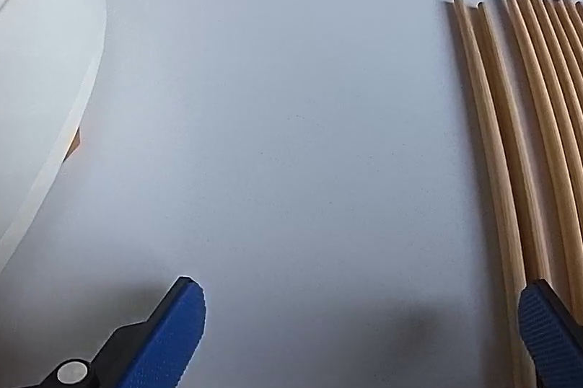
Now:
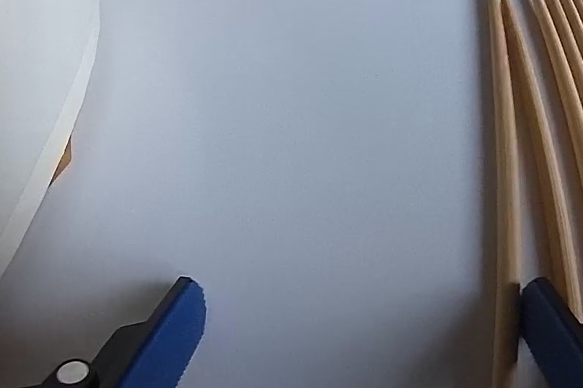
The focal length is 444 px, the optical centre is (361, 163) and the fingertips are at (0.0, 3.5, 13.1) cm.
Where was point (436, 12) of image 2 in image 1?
[417, 19]
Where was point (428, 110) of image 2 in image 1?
[411, 112]
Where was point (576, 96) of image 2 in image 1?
[547, 101]
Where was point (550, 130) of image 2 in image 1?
[523, 133]
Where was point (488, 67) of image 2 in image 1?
[466, 73]
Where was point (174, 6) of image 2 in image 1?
[175, 4]
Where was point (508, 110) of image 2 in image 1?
[484, 114]
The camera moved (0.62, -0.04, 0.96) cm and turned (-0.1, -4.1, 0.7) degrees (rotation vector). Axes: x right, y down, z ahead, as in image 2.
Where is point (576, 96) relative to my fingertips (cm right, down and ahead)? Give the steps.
Match in image 1: (547, 101)
Lens distortion: too large to triangulate
Estimated depth ≈ 14.6 cm
Right of the camera ≈ 7.8 cm
Down from the camera ≈ -2.4 cm
Offset = (right, down, depth) - fingertips = (7.8, -2.4, 14.6) - (0.0, 3.5, 13.1) = (7.8, -5.9, 1.5) cm
Between the fingers? no
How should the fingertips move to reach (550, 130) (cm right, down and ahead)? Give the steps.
Match in image 1: (523, 133)
Lens distortion: too large to triangulate
Estimated depth ≈ 14.4 cm
Right of the camera ≈ 6.6 cm
Down from the camera ≈ -1.2 cm
Offset = (right, down, depth) - fingertips = (6.6, -1.2, 14.4) - (0.0, 3.5, 13.1) = (6.6, -4.7, 1.3) cm
Between the fingers? no
